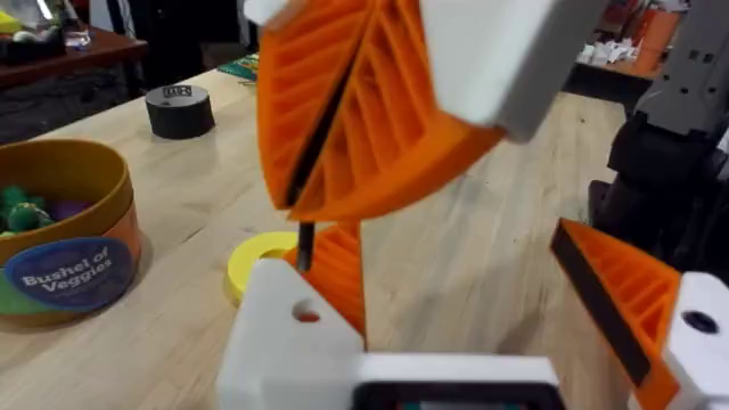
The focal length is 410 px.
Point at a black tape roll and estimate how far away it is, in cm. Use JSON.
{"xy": [180, 111], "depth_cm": 56.3}
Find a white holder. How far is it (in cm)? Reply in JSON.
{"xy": [289, 335], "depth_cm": 9.9}
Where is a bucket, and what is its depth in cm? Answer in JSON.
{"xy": [68, 232], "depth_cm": 27.8}
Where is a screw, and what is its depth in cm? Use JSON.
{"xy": [304, 242], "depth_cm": 12.3}
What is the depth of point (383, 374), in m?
0.08
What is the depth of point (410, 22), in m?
0.11
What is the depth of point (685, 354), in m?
0.13
